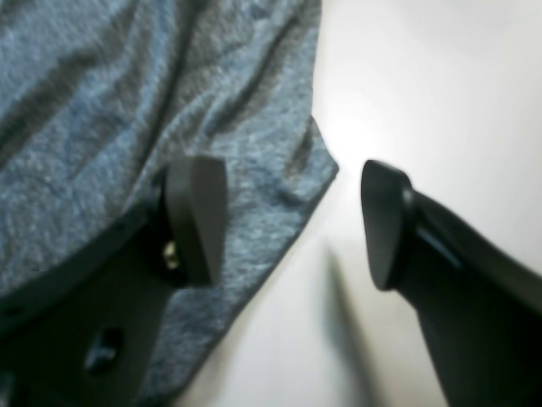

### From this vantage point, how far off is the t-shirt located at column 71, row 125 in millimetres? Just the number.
185

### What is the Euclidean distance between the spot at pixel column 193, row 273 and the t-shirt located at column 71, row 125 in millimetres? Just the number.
147

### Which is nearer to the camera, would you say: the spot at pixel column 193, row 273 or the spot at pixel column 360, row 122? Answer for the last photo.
spot at pixel column 193, row 273

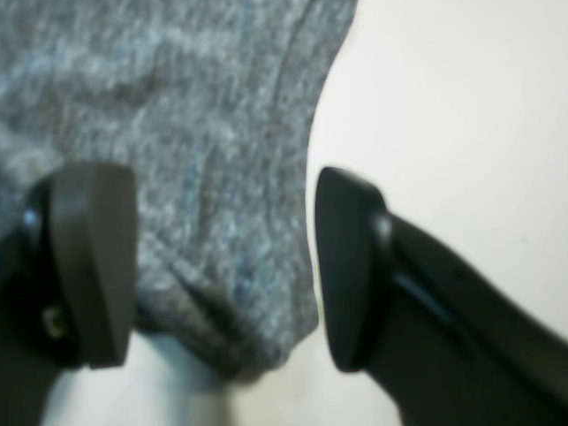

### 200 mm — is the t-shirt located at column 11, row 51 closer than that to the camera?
yes

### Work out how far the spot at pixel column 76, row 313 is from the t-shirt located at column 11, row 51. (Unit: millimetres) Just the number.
110

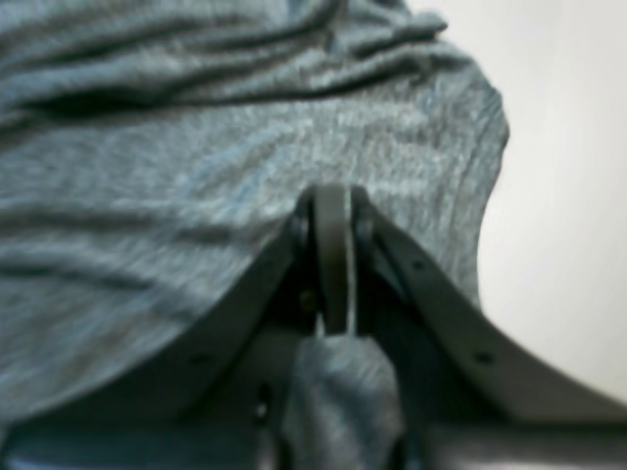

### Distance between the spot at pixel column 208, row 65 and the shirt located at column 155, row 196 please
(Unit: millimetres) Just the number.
76

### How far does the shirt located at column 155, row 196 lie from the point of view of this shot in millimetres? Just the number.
175

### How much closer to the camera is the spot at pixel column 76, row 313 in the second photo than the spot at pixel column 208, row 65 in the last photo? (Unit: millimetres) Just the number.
112

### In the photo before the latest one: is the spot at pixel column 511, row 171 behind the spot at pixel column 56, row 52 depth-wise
yes

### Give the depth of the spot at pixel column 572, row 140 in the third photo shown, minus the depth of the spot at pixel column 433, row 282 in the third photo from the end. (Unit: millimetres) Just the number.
139

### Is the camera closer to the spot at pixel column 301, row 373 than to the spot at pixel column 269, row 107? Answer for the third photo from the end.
yes

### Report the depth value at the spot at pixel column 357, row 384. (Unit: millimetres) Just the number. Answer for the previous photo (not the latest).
178

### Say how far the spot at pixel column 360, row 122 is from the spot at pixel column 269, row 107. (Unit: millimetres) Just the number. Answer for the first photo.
53

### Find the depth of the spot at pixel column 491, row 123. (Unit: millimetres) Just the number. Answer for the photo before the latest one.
228

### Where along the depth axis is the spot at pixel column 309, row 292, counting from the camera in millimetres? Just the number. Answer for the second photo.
174

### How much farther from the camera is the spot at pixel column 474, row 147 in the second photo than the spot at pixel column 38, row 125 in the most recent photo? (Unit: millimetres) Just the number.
42

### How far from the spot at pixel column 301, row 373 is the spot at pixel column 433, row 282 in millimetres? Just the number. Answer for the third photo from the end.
97

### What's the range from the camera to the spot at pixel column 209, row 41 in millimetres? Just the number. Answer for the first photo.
192

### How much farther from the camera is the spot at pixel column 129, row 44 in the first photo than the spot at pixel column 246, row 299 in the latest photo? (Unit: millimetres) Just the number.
121

